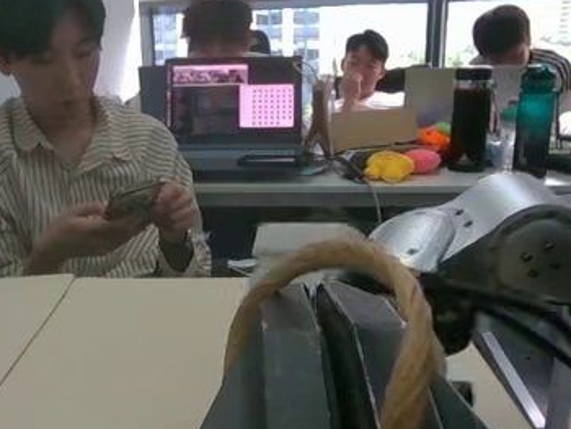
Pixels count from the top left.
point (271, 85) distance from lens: 131 cm
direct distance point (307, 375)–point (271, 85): 127 cm
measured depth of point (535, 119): 121 cm
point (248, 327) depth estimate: 8 cm
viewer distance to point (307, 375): 7 cm
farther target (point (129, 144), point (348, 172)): point (348, 172)
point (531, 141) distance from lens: 122 cm
